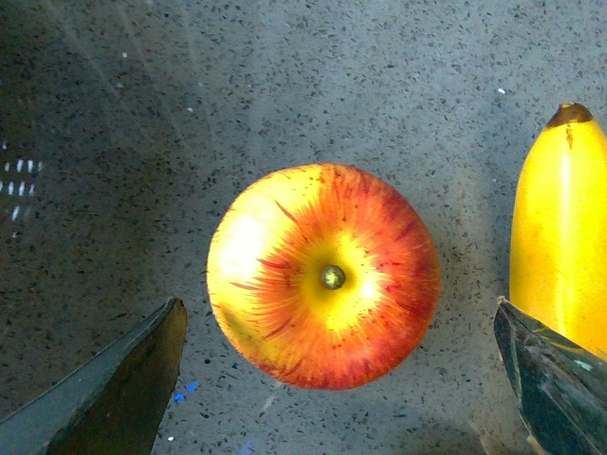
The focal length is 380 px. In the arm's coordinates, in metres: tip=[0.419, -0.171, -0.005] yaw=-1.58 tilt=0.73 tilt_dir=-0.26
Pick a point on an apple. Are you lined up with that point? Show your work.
Apple: at (322, 275)
Going straight down, the gripper lands at: (333, 311)
Offset right in the picture ≈ -0.003 m
Offset up in the picture ≈ 0.010 m
Picture right, in the arm's axes = (cos(yaw), sin(yaw)) = (cos(-1.58), sin(-1.58)) = (-0.009, -1.000)
Picture up, in the arm's axes = (-sin(yaw), cos(yaw)) = (1.000, -0.009)
Move = offset right × picture right + offset up × picture up = -0.003 × (-0.009, -1.000) + 0.010 × (1.000, -0.009) = (0.010, 0.003) m
Goal = tip + move = (0.419, -0.171) + (0.010, 0.003) = (0.429, -0.168) m
Length of the move = √(0.010² + 0.003²) = 0.010 m
Lined up (within 0.02 m)? 0.010 < 0.02, so yes
